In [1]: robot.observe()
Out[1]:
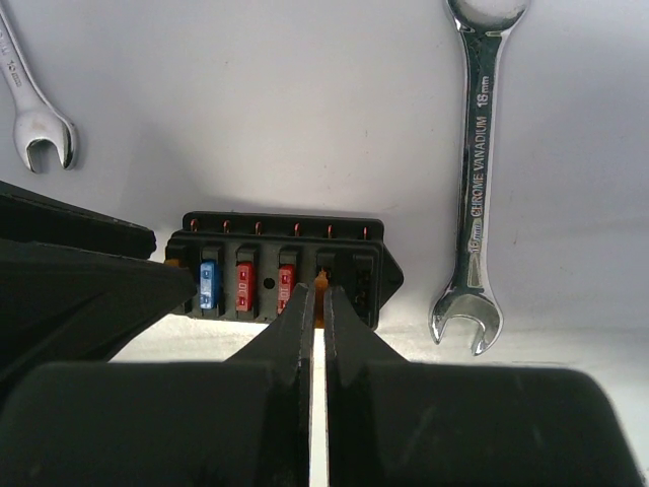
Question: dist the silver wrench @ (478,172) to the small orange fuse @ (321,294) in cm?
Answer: About 9.2 centimeters

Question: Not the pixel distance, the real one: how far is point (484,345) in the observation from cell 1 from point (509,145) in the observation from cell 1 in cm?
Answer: About 9.2 centimeters

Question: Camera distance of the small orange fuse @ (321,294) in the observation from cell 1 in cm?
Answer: About 13.4 centimeters

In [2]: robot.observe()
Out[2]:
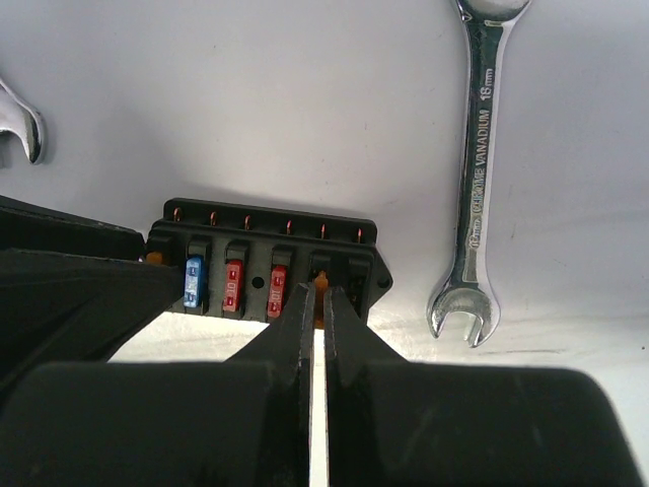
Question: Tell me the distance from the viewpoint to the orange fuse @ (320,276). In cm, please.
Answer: About 15.3 centimeters

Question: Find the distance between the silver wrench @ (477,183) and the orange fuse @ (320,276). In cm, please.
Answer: About 8.1 centimeters

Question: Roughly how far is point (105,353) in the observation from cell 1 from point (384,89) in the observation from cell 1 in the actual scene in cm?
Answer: About 15.0 centimeters

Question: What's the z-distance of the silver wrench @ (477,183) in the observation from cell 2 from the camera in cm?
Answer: About 17.4 centimeters

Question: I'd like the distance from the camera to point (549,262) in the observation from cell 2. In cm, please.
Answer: About 18.5 centimeters

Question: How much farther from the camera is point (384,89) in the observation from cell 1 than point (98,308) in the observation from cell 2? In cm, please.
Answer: 5.6 centimeters

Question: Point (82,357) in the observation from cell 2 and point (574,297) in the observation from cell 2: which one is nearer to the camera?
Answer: Point (82,357) in the observation from cell 2

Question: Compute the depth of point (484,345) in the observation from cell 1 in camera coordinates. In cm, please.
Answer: About 18.7 centimeters

